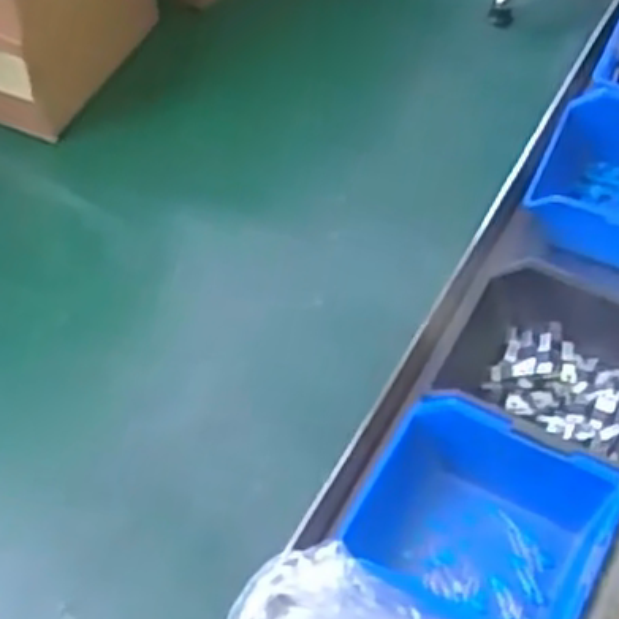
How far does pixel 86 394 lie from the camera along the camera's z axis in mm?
1540

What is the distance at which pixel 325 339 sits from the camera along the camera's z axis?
1.525m

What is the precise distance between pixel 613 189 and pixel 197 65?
3.973 feet

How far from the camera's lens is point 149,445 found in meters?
1.477

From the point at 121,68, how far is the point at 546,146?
120.4cm

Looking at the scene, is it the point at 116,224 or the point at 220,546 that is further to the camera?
the point at 116,224

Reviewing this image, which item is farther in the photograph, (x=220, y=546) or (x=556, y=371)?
(x=220, y=546)

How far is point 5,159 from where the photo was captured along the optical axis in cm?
176.1

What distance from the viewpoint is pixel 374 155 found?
174.5cm

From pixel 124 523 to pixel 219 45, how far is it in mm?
883

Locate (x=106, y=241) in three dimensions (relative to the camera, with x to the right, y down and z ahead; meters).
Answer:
(-0.305, -0.102, 1.654)

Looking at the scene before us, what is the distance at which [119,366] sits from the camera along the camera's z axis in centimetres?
155.2

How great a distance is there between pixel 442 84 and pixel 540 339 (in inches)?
47.39

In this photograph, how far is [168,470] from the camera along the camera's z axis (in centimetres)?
144.7

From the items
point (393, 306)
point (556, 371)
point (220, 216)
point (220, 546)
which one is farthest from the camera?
point (220, 216)

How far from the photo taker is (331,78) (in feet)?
6.102

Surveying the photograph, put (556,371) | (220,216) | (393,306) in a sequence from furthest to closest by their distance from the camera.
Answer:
(220,216)
(393,306)
(556,371)

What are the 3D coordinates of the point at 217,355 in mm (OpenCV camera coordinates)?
(-130, 66, 1539)

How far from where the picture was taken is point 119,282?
161.3cm

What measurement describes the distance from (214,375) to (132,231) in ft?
0.939

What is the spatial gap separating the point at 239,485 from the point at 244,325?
25.2 centimetres

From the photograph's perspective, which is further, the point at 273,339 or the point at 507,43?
the point at 507,43

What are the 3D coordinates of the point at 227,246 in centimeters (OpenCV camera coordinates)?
(-12.3, -9.5, 164.2)
